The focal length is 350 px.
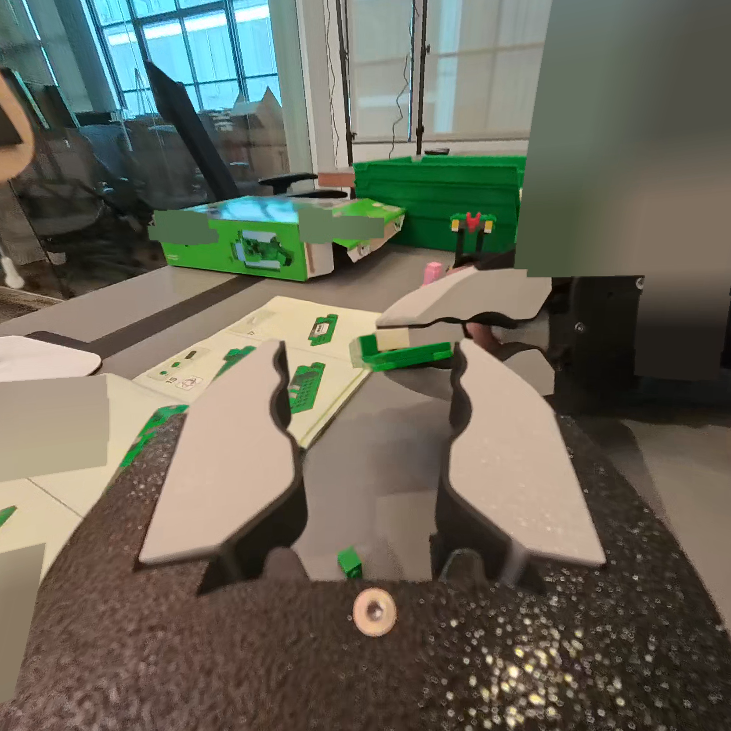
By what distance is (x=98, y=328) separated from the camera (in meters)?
0.39

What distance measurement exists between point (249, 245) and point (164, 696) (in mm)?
513

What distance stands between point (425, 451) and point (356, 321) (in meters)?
0.19

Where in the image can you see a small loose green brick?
[349,562]

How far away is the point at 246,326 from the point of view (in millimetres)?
380

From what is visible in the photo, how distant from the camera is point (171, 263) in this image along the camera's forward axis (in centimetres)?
57.7

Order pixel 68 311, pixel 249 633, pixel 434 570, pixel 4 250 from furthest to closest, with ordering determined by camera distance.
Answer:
1. pixel 4 250
2. pixel 68 311
3. pixel 434 570
4. pixel 249 633

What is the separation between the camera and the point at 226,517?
0.07m

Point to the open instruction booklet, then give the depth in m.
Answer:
(268,323), 0.385 m

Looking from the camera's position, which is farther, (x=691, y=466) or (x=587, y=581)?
(x=691, y=466)

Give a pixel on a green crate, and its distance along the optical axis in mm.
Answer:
(437, 200), 559 mm

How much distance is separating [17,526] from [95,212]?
297.5cm

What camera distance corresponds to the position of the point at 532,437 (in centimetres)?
8.4

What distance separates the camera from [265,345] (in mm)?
120

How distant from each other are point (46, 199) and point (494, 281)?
3277mm

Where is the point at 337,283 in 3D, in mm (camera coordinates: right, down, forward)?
(-38, -112, 485)

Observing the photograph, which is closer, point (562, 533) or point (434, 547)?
point (562, 533)

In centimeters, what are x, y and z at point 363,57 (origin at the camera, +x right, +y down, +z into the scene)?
(-1.3, -323.3, 372.1)

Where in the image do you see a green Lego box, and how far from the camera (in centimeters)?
[241,240], 49.5 centimeters

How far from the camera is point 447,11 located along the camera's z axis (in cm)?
326.7

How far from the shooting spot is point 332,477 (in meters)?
0.21
